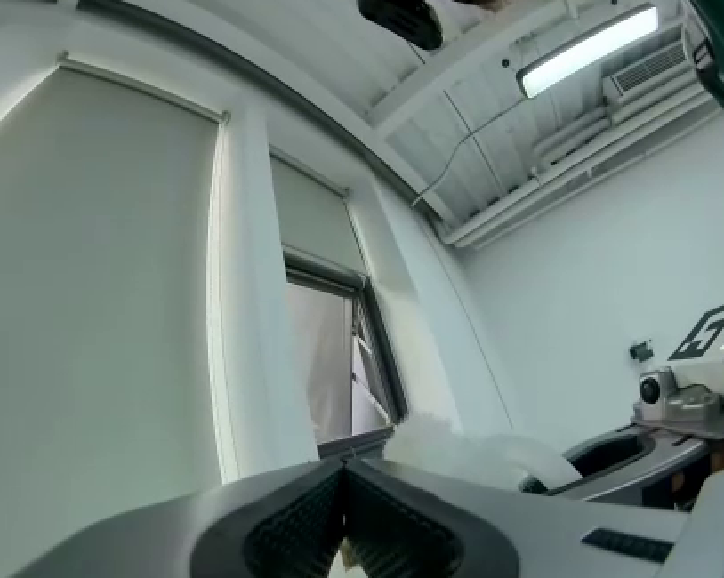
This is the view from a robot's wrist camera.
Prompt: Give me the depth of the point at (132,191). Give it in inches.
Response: About 24.1 inches from the camera.

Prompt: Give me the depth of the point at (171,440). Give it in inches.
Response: Maybe 16.0 inches.

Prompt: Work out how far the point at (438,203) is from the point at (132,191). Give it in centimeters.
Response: Roughly 211.2 centimeters.

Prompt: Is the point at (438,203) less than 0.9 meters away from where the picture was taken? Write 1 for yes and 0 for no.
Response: 0

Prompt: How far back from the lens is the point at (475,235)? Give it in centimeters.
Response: The camera is 241.9 centimeters from the point at (475,235).

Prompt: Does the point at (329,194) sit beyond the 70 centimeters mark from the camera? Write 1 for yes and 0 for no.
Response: 1

